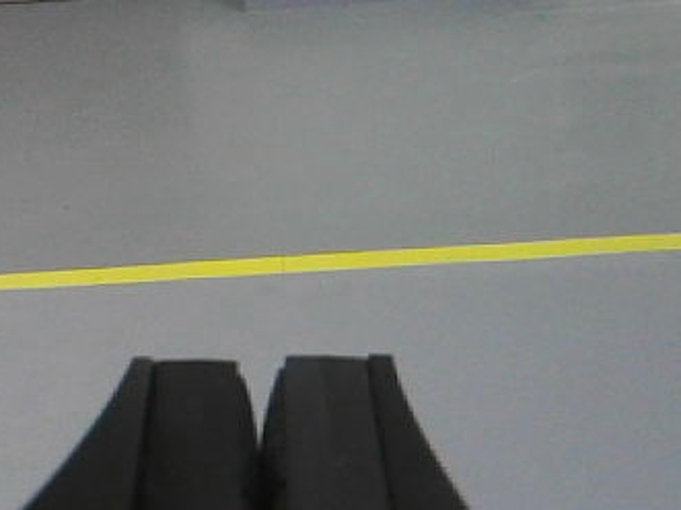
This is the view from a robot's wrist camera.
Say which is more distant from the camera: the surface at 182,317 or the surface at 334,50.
As for the surface at 182,317 and the surface at 334,50, the farther away is the surface at 334,50.
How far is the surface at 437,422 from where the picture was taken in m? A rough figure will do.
The distance from the camera to the surface at 437,422 is 1.4m.
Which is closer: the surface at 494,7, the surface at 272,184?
Of the surface at 494,7 and the surface at 272,184, the lower depth value goes to the surface at 272,184.
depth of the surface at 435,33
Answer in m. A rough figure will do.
The surface at 435,33 has a depth from the camera of 2.6m.
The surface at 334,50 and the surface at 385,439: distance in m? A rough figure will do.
The segment joining the surface at 334,50 and the surface at 385,439 has a length of 2.5m.
